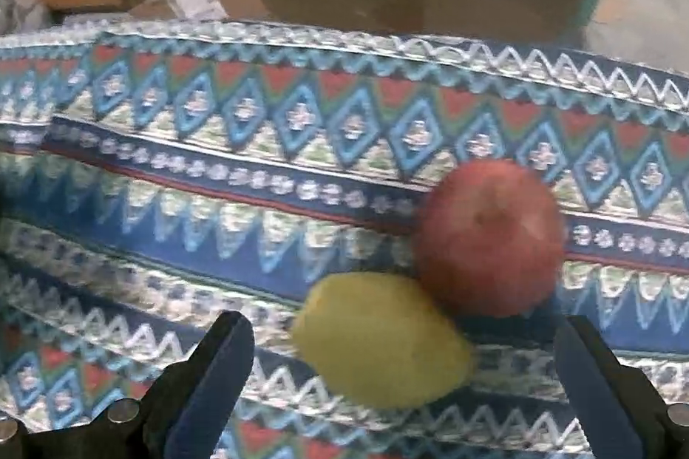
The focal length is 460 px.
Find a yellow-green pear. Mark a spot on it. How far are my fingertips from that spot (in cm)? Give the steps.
Where the fingertips would meet: pixel (407, 327), depth ≈ 12.9 cm
Yellow-green pear: pixel (383, 349), depth ≈ 18.2 cm
Forward = object depth − fingertip depth = 18.2 − 12.9 = 5.3 cm
Right of the fingertips ≈ -1.0 cm
Down from the fingertips ≈ 2.4 cm
Straight-line distance = √(forward² + right² + down²) = √(5.3² + (-1.0)² + 2.4²) = 5.9 cm
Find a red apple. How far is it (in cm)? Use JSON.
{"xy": [494, 237], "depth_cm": 18.7}
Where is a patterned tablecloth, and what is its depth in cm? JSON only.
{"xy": [290, 204], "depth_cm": 25.5}
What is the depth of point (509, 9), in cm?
41.6
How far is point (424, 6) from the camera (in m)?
0.423
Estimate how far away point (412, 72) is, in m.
0.251
